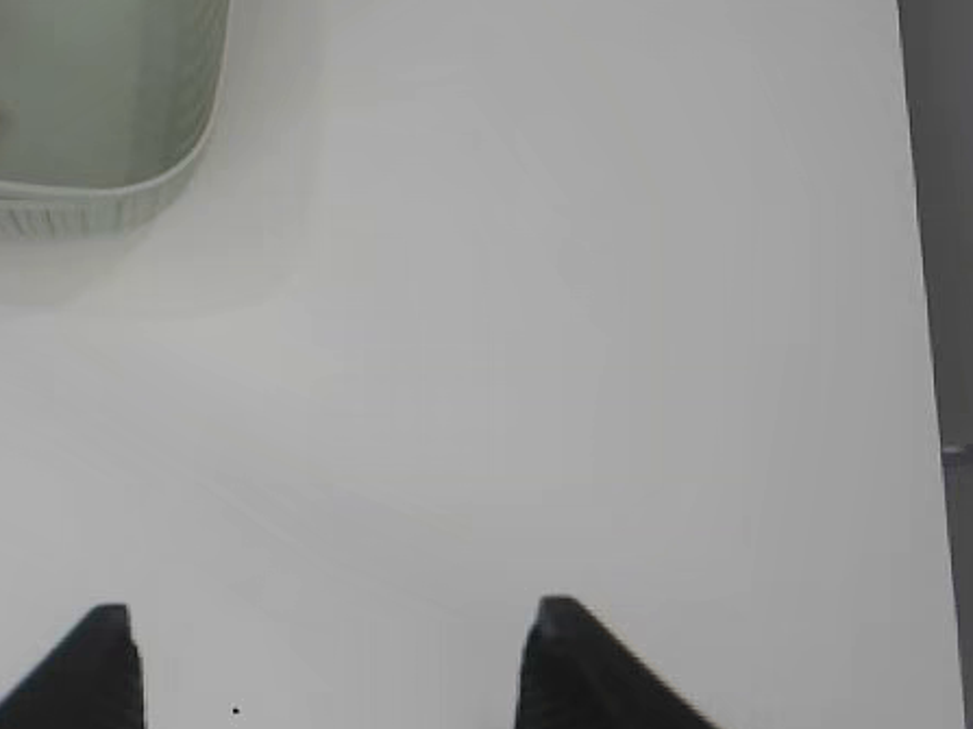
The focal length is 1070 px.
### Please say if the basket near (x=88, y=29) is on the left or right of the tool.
Looks like left.

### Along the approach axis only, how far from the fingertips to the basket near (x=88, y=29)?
341 millimeters ahead.

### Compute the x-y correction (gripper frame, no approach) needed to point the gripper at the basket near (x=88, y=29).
Shift 86 millimeters to the left and 35 millimeters up.

